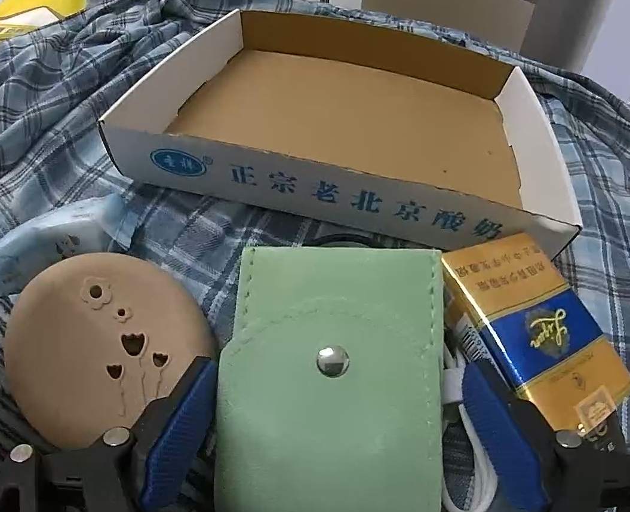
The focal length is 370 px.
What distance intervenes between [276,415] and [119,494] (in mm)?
56

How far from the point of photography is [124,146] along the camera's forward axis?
6.33 inches

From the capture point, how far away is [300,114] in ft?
0.754

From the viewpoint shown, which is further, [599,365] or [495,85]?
[495,85]

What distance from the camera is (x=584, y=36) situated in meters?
0.843

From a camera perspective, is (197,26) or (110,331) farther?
(197,26)

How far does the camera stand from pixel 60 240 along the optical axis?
131mm

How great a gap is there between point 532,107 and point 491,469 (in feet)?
0.740

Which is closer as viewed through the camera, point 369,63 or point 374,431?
point 374,431

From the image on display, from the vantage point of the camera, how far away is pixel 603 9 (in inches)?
27.34

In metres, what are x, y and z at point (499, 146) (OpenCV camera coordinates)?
(0.130, -0.079, 0.230)

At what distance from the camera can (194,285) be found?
15.2 centimetres

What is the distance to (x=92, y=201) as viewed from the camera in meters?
0.145

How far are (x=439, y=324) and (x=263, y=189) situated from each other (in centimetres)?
9.9

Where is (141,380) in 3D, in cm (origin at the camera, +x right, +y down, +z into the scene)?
(-5.8, 4.1, 10.7)

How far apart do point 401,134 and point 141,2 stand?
0.336 meters

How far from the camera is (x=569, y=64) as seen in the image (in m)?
0.971

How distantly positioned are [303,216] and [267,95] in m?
0.117

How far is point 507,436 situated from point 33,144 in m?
0.333

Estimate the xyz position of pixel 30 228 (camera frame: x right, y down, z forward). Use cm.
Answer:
(-12.8, -1.3, 12.7)

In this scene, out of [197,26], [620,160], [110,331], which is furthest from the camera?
[197,26]

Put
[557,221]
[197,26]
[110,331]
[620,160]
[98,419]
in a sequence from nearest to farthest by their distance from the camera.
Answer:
1. [98,419]
2. [110,331]
3. [557,221]
4. [620,160]
5. [197,26]

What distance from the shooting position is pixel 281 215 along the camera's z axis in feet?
0.590
